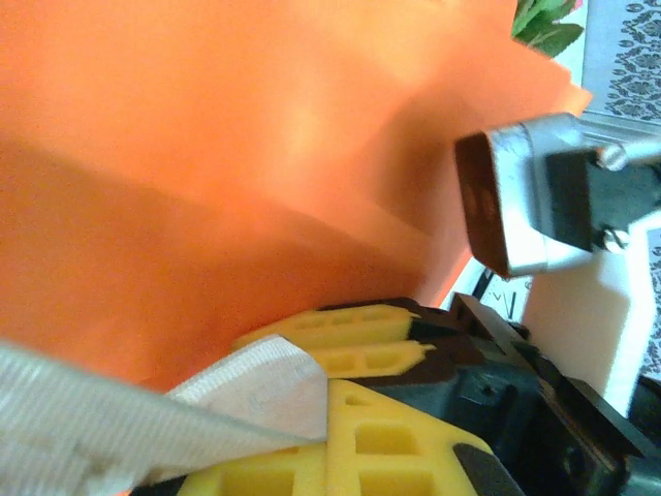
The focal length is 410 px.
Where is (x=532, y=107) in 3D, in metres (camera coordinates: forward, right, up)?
(0.174, 0.090, 0.062)

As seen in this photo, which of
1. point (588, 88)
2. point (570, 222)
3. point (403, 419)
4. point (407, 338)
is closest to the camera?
point (403, 419)

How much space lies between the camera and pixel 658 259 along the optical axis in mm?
571

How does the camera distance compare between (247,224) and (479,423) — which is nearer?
(479,423)

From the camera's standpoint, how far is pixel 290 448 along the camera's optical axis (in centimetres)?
6.4

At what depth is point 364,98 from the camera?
130 mm

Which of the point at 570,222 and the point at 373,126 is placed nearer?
the point at 570,222

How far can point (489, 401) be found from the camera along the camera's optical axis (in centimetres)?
9.7

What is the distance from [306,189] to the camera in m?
0.130

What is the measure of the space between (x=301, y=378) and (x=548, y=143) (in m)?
0.079

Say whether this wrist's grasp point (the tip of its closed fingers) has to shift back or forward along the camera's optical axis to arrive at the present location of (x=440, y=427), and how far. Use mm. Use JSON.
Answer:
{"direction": "back", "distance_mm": 24}

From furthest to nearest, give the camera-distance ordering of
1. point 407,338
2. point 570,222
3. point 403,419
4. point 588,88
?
point 588,88 > point 407,338 > point 570,222 > point 403,419

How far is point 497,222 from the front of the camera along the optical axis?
0.105 metres

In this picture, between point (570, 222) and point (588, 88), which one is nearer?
point (570, 222)

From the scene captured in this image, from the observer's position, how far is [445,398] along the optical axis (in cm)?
9.4

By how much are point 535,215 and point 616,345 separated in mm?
37

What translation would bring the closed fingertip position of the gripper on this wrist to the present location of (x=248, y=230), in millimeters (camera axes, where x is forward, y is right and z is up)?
(36, -25, 41)

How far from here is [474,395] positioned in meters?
0.096

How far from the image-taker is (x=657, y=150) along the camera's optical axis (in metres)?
0.091

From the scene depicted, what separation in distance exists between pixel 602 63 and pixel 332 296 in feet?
1.807

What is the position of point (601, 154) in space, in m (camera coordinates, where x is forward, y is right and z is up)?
(0.089, 0.062, 0.022)

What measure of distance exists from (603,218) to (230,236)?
0.326 ft

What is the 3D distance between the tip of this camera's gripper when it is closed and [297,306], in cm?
6.2

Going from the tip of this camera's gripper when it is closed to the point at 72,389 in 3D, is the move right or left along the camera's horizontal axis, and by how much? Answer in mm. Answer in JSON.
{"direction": "left", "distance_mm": 32}

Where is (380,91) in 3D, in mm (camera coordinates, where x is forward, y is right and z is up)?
(132, 19, 52)

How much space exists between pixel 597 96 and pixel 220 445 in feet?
2.313

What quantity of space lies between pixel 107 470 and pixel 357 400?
0.045 meters
